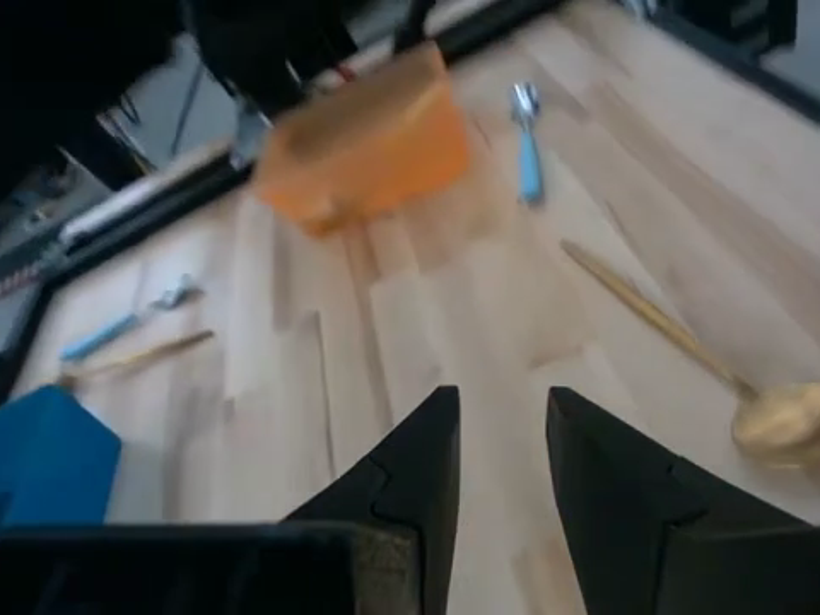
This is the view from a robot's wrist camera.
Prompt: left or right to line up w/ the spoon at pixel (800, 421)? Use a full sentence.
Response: To grasp the spoon at pixel (800, 421), the jaws have to slide right.

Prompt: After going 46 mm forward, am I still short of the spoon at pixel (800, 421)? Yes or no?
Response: Yes.

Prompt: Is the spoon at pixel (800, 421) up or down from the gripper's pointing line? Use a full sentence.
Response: In gripper coordinates, pointing straight at the spoon at pixel (800, 421) requires the gripper to move down.

